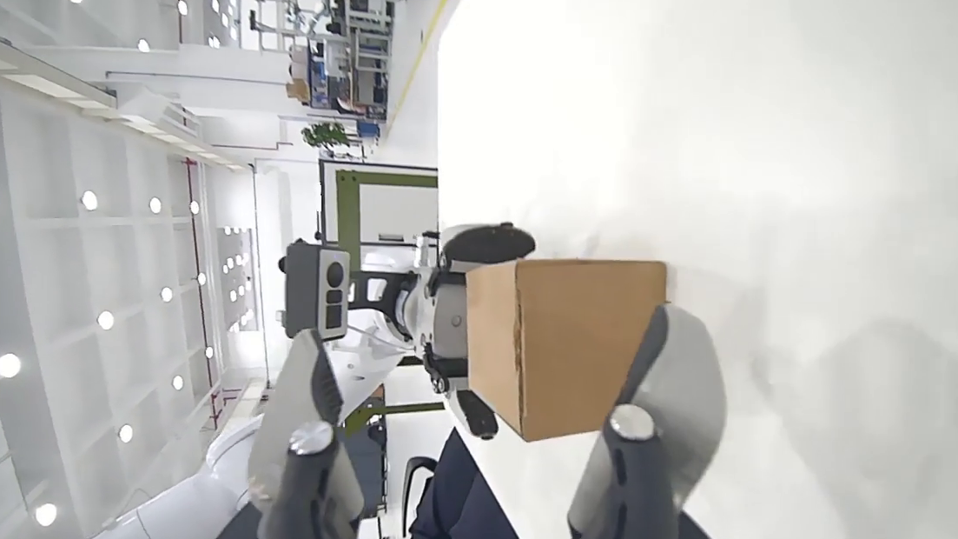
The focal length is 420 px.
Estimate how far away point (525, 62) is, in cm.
34.5
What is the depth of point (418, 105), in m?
3.71
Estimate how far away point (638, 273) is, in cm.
19.9
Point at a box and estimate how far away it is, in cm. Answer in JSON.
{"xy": [553, 332], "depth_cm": 19.2}
